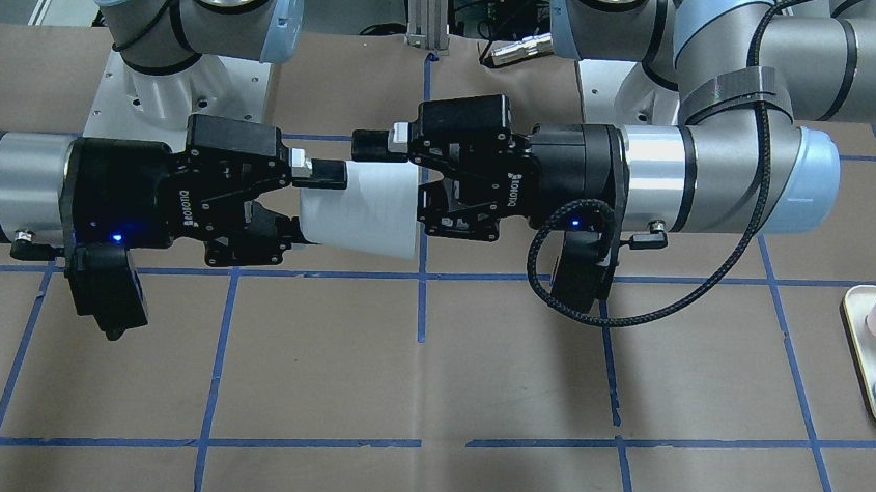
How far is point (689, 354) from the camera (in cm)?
93.1
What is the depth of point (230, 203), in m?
0.509
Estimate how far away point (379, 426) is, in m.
0.863
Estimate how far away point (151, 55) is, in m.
0.968
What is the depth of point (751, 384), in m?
0.911
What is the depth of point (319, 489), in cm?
82.3
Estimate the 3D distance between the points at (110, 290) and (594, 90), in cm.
88.2
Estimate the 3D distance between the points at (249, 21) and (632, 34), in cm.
48.9
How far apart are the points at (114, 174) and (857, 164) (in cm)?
104.4
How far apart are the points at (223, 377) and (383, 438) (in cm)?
21.5
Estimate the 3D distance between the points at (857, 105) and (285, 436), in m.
0.664
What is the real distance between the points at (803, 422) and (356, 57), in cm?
86.5
